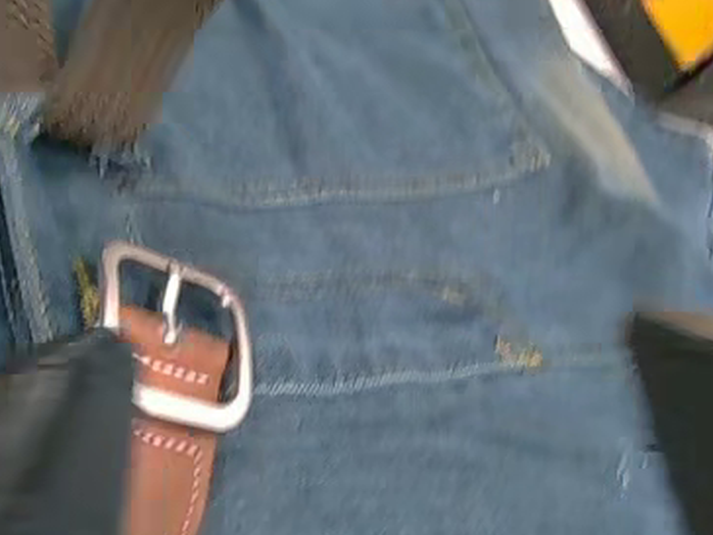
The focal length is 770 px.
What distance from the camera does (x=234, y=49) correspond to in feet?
0.976

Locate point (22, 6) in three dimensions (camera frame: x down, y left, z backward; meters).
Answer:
(-0.076, 0.098, -0.225)

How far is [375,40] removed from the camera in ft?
1.135

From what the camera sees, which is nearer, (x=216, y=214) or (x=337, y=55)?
(x=216, y=214)

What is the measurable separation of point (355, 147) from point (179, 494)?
0.547ft

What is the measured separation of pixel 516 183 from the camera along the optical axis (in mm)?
338

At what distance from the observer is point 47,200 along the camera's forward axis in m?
0.205

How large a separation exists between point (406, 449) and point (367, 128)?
0.138m

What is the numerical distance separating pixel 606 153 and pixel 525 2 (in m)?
0.091

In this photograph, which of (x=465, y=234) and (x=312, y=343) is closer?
(x=312, y=343)

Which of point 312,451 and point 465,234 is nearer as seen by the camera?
point 312,451

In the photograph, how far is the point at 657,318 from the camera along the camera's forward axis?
0.101 m

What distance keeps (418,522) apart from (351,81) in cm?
18.3

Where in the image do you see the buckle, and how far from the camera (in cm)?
[179, 332], 18.6 cm

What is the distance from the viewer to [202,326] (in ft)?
0.649

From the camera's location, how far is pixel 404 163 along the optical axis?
31.0cm

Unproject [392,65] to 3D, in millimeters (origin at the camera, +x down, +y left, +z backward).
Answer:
(-88, -16, -342)

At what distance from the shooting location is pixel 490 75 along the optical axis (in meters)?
0.364
